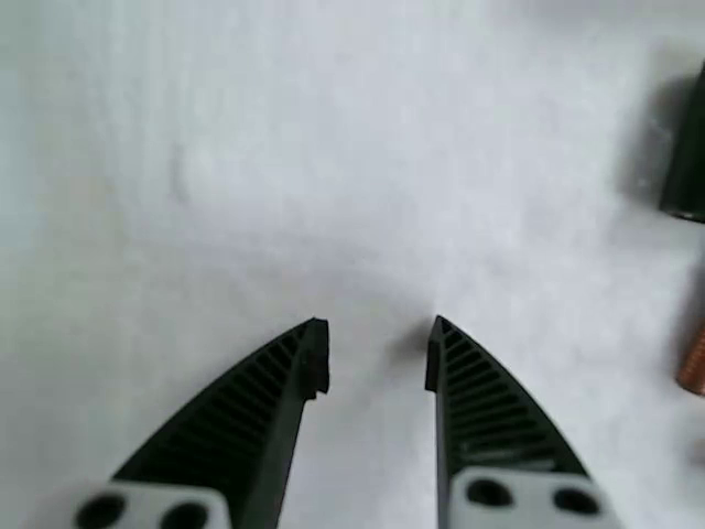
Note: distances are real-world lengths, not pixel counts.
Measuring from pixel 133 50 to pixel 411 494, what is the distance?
0.151 metres

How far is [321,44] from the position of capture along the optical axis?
0.459ft

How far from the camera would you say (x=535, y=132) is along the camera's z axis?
0.135m

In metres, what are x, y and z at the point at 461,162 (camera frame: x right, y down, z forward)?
(0.030, -0.029, 0.138)

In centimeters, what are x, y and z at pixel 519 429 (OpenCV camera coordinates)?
(3.1, 3.0, 9.2)

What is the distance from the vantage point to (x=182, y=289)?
148 millimetres

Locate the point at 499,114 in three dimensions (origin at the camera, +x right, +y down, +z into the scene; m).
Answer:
(0.040, -0.042, 0.136)

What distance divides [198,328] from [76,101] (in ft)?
0.249

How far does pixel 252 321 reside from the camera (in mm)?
147

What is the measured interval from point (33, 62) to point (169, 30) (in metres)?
0.043

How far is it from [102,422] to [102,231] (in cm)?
5.8

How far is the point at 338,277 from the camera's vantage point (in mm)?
143

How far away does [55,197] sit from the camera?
0.492 ft

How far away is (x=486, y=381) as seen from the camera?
105 millimetres

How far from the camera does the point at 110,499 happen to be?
0.074 meters

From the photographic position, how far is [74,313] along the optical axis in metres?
0.152

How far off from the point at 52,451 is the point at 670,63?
0.689 ft
